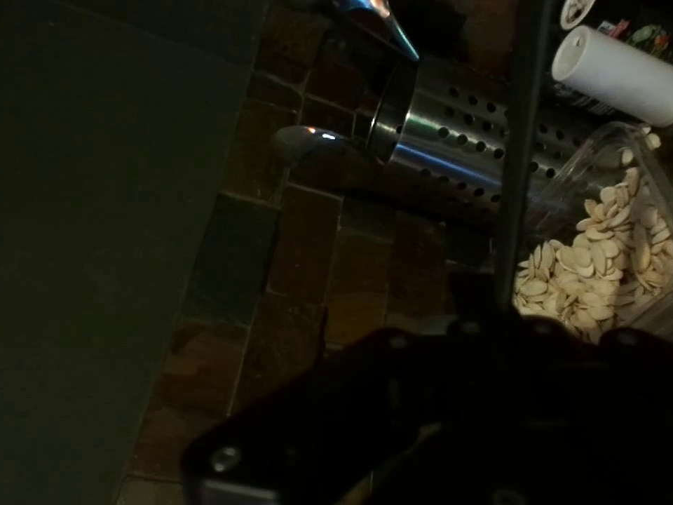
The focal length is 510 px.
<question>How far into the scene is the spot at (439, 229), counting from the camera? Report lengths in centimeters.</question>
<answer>Approximately 45.2 cm</answer>
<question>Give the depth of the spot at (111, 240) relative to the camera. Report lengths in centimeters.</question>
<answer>Approximately 36.4 cm</answer>
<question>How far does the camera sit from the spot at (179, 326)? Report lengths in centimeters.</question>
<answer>Approximately 34.7 cm</answer>
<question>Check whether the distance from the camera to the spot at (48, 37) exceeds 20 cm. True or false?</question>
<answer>True</answer>
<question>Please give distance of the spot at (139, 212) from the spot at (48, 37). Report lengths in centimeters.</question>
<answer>Approximately 17.5 cm</answer>
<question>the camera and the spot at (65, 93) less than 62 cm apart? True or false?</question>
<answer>True</answer>
